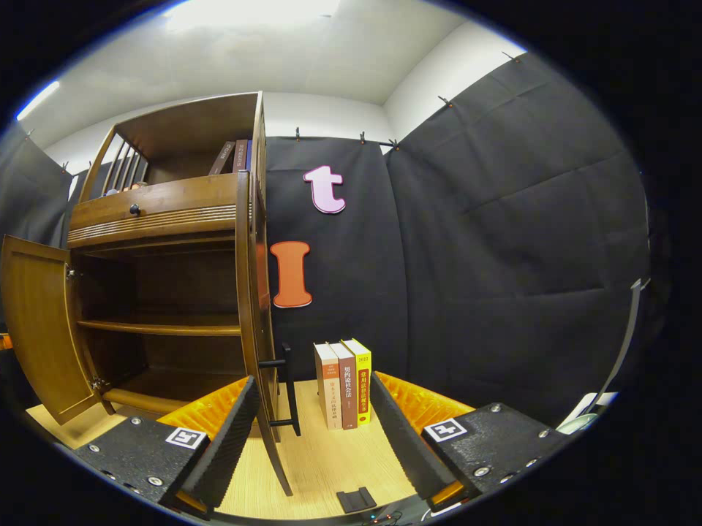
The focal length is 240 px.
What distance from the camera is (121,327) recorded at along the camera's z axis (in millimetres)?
338

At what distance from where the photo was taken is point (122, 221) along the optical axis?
358 millimetres

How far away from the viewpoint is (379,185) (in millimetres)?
1243

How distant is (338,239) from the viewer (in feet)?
3.68

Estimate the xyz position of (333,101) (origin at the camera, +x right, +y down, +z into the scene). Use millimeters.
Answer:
(-75, -1918, 1894)

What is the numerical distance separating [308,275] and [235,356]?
0.52 meters

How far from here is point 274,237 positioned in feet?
3.38

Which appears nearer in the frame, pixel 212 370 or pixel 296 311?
pixel 212 370

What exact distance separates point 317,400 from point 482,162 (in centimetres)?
124.2

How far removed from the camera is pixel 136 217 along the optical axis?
37.5cm

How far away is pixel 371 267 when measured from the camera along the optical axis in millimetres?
1141

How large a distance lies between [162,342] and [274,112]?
7.333ft

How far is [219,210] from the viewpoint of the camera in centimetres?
44.0

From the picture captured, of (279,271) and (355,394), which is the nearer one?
(355,394)

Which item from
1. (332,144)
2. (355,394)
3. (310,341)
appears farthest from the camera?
(332,144)

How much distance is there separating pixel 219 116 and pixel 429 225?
105.7cm

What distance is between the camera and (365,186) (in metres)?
1.22

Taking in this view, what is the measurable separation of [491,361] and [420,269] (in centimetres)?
60.4

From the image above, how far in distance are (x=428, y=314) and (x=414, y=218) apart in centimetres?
54.7

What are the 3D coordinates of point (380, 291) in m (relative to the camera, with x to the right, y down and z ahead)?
(0.147, 0.154, 1.130)

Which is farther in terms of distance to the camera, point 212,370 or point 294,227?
point 294,227

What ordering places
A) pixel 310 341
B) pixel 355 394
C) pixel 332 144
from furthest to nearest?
pixel 332 144
pixel 310 341
pixel 355 394

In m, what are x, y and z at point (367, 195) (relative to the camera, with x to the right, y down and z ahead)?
(0.098, -0.410, 1.211)
